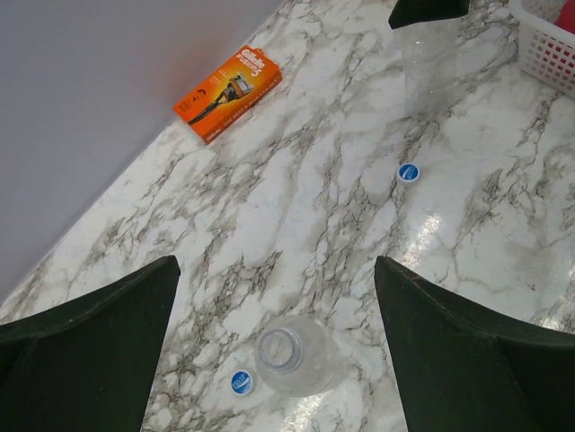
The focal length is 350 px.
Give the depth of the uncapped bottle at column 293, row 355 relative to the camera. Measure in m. About 0.239 metres.
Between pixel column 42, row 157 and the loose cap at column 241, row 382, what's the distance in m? Approximately 0.422 metres.
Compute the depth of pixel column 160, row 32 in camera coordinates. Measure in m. It's about 0.538 metres away.
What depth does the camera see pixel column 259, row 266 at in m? It's 0.485 metres away.
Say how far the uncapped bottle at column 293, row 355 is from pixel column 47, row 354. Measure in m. I get 0.187 metres.
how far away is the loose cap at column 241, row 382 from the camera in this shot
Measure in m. I'd estimate 0.417 metres.
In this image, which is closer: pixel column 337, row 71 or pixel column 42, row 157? Pretty sure it's pixel column 42, row 157.
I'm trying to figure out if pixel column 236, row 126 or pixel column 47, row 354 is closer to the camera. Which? The nearer one is pixel column 47, row 354.
